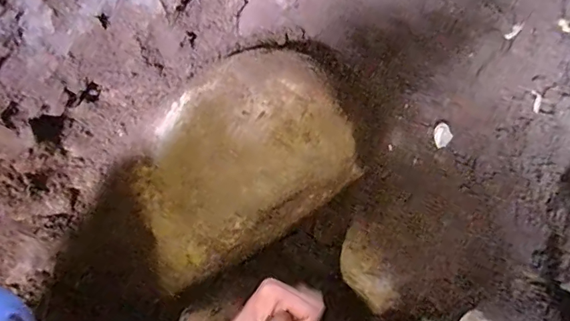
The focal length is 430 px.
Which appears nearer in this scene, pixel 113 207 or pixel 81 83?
pixel 81 83

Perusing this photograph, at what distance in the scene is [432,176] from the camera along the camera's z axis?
1.747 feet

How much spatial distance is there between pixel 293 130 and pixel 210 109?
109 millimetres

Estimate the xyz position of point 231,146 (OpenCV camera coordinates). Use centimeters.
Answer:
(-6.0, -1.5, 48.6)

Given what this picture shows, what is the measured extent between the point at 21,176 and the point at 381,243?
46.3 centimetres

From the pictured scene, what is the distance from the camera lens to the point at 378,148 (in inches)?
22.19

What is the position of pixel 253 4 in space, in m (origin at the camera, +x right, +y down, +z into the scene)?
(-0.041, -0.203, 0.562)

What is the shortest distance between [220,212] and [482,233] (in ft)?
0.981

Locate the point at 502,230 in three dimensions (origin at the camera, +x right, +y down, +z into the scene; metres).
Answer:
(0.242, 0.078, 0.480)

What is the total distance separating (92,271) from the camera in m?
0.582

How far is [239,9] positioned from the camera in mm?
566

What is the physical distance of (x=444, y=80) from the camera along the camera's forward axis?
537 mm

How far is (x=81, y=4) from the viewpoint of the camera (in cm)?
46.7

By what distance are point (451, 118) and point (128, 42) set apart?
1.339ft

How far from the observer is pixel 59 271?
22.62 inches

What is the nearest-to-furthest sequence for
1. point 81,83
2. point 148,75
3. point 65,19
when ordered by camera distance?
point 65,19
point 81,83
point 148,75

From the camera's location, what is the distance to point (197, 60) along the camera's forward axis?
0.595m

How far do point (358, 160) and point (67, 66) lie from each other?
37.2 cm

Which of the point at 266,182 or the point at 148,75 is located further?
the point at 148,75

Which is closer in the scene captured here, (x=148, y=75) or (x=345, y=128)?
(x=345, y=128)

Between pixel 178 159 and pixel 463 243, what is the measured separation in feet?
1.147

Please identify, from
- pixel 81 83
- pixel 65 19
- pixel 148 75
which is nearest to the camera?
pixel 65 19

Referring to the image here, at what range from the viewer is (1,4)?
43.1 centimetres
